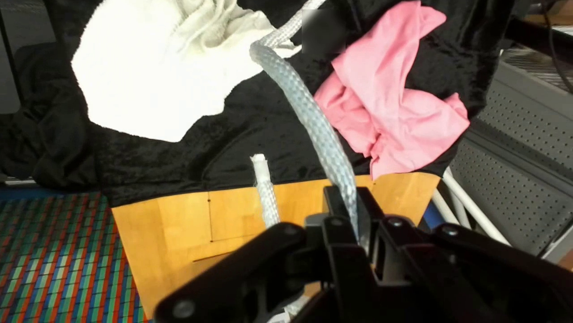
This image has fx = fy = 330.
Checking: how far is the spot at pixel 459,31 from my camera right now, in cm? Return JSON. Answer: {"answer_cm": 46.1}
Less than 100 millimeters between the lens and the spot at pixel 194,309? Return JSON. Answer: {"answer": true}
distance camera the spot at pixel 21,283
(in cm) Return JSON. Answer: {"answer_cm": 102.6}
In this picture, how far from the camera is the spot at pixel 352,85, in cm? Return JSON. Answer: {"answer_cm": 42.3}
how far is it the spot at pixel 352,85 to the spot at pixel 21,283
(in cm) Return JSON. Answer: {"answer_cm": 119.3}
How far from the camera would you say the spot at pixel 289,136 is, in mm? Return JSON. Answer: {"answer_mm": 497}
